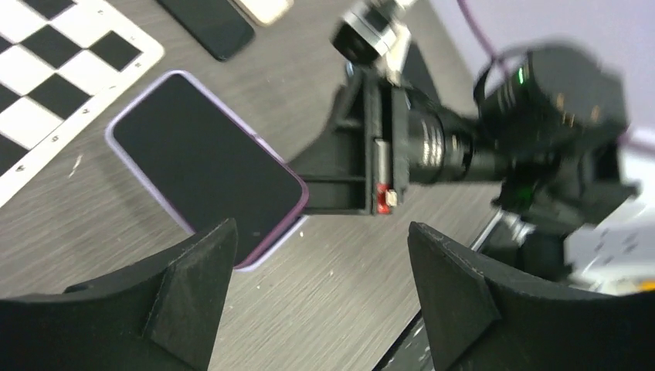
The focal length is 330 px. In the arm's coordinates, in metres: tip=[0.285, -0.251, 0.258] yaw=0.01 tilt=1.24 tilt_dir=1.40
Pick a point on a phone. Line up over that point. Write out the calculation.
Phone: pixel (197, 158)
Going straight down, the gripper lands at: (268, 247)
Error right in the image ≈ -0.045 m
Error up in the image ≈ 0.058 m
Image right, in the arm's axes = (cos(yaw), sin(yaw)) = (cos(0.01), sin(0.01)) = (1.000, 0.010)
Image up, in the arm's axes = (-sin(yaw), cos(yaw)) = (-0.010, 1.000)
Move = error right * image right + error up * image up = -0.045 * (1.000, 0.010) + 0.058 * (-0.010, 1.000) = (-0.046, 0.058) m
Goal = tip + move = (0.285, -0.251) + (-0.046, 0.058) = (0.239, -0.193) m
Distance to move = sqrt((-0.046)^2 + 0.058^2) = 0.074 m
Lined up before the move (within 0.02 m)? 0.074 >= 0.02, so no
